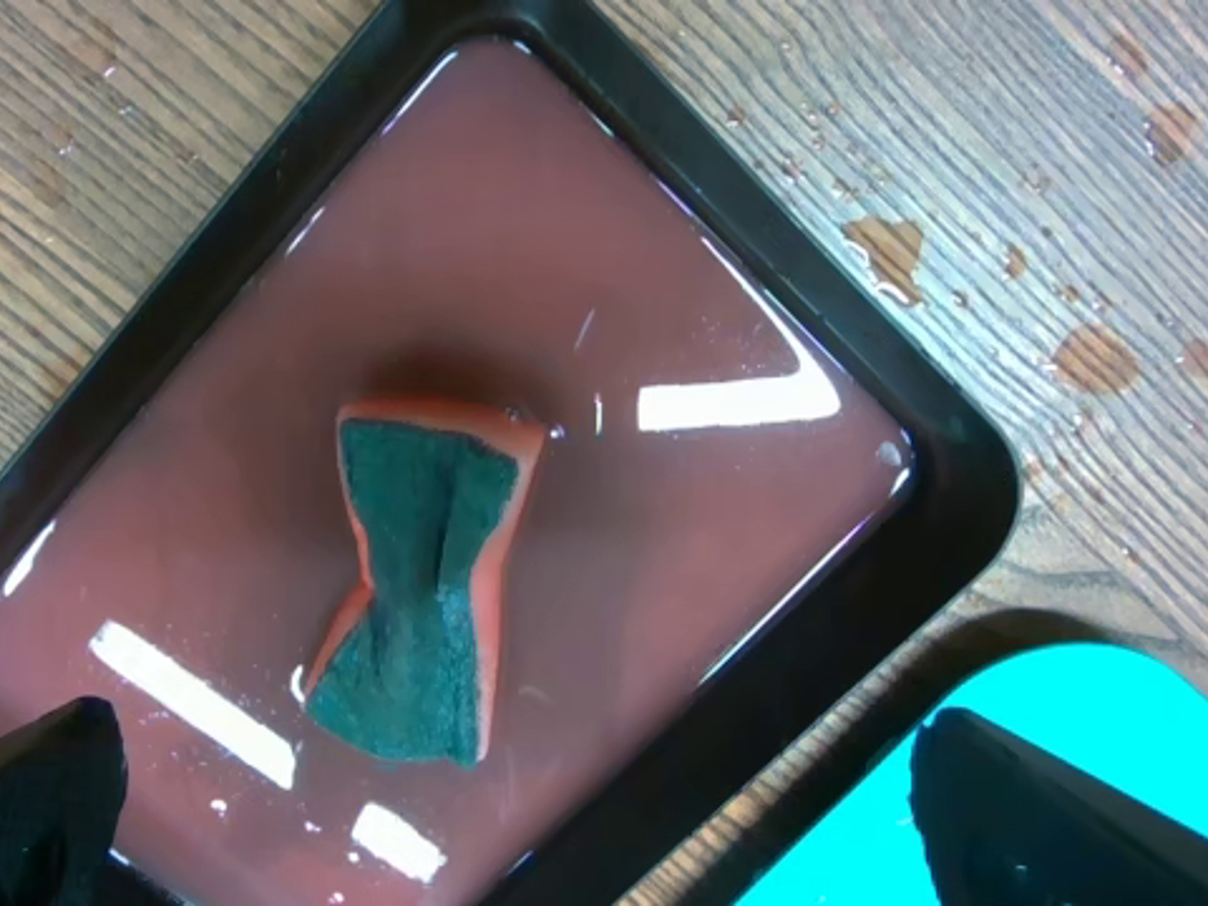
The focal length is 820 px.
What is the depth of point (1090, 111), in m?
0.213
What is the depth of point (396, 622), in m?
0.209
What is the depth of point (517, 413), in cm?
22.5
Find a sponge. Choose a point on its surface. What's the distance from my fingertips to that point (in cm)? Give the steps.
Where the fingertips would meet: pixel (513, 745), depth ≈ 9.5 cm
Sponge: pixel (424, 585), depth ≈ 20.7 cm
Ahead = object depth - fingertip depth = 20.7 - 9.5 = 11.2 cm
Right of the fingertips ≈ -2.4 cm
Down from the fingertips ≈ -0.1 cm
Total distance = √(ahead² + right² + down²) = √(11.2² + (-2.4)² + (-0.1)²) = 11.5 cm
